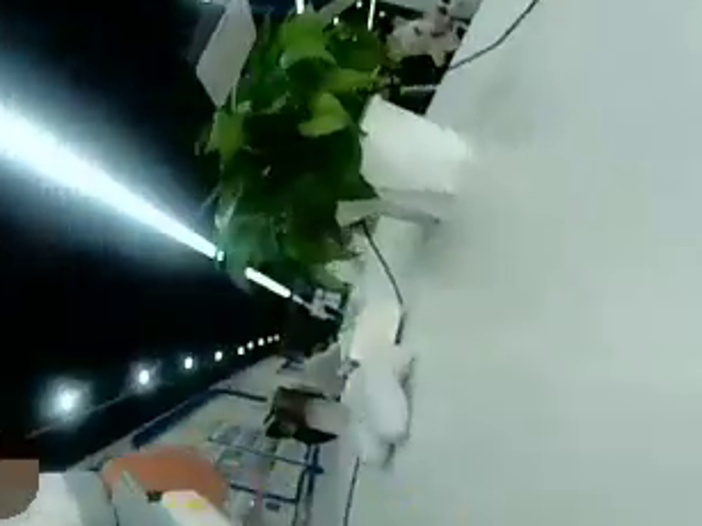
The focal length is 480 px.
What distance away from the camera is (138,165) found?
3520 mm

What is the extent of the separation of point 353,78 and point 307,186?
12.6cm

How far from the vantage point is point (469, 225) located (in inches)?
16.64

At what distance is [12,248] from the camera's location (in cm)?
252.7

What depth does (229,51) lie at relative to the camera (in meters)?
3.834

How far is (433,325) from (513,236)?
0.581 ft

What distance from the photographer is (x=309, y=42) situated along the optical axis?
1.564 feet

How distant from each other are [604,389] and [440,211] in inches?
17.94

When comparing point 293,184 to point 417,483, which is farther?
point 293,184

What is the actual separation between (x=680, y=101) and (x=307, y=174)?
41.3 centimetres

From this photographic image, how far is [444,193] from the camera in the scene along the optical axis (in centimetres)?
57.4

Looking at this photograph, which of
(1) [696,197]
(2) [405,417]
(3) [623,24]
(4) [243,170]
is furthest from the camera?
(4) [243,170]

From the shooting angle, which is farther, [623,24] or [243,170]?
[243,170]

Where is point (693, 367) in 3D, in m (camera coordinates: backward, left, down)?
(-0.094, -0.083, 0.022)

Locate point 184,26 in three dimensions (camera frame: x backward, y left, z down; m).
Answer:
(-3.349, 1.343, -1.900)

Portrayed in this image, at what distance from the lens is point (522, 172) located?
0.992 feet

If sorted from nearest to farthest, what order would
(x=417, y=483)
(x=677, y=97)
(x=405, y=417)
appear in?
(x=677, y=97), (x=417, y=483), (x=405, y=417)

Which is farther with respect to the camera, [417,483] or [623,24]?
[417,483]

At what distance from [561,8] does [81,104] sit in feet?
10.468

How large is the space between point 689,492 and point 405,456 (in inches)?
12.59

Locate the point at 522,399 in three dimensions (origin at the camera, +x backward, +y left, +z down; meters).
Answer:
(-0.192, -0.073, 0.057)

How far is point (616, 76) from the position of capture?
192 millimetres

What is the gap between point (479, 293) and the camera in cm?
32.1
